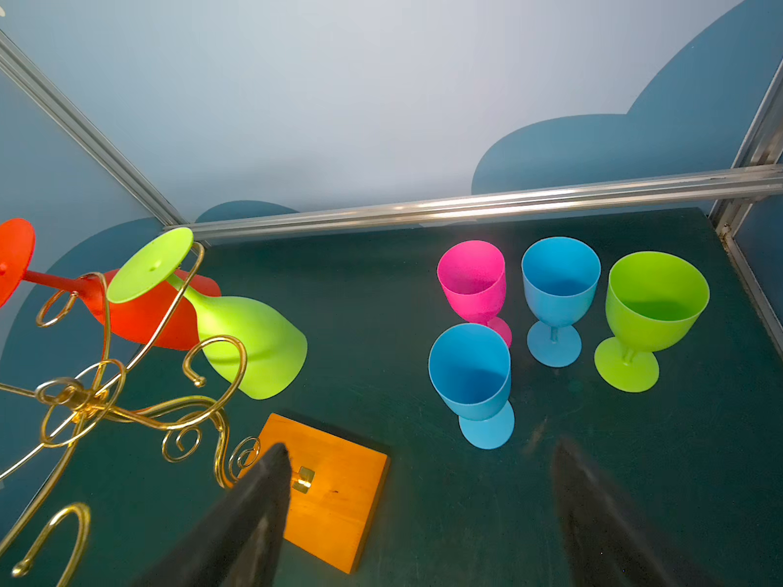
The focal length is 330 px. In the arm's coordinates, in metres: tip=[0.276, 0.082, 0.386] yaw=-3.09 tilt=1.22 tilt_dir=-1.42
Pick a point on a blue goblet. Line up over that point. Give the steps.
Blue goblet: at (559, 261)
Going straight down, the gripper lands at: (502, 555)
Offset right in the picture ≈ 0.130 m
Offset up in the picture ≈ 0.260 m
Picture right, in the arm's axes = (cos(yaw), sin(yaw)) = (cos(-3.09), sin(-3.09)) = (-0.999, -0.052)
Picture up, in the arm's axes = (-sin(yaw), cos(yaw)) = (0.052, -0.999)
Move = offset right × picture right + offset up × picture up = 0.130 × (-0.999, -0.052) + 0.260 × (0.052, -0.999) = (-0.116, -0.267) m
Goal = tip + move = (0.276, 0.082) + (-0.116, -0.267) = (0.160, -0.185) m
Length of the move = √((-0.116)² + (-0.267)²) = 0.291 m
Lined up before moving (within 0.02 m)? 0.291 ≥ 0.02, so no
